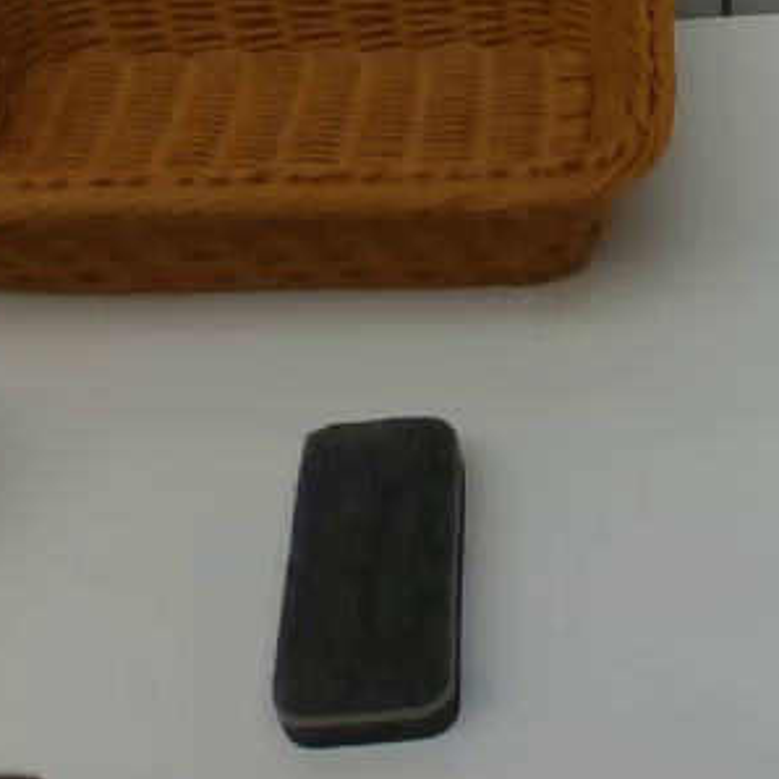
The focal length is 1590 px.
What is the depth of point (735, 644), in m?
0.45
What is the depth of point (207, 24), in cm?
65.4
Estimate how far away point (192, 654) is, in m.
0.46
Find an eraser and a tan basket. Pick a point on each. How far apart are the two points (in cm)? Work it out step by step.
Eraser: pixel (372, 576), depth ≈ 45.1 cm
Tan basket: pixel (249, 233), depth ≈ 51.8 cm
Gap across the image ≈ 11.7 cm
Depth gap = 51.8 - 45.1 = 6.7 cm
Total distance = √(gap across the image² + depth gap²) = √(11.7² + 6.7²) = 13.5 cm
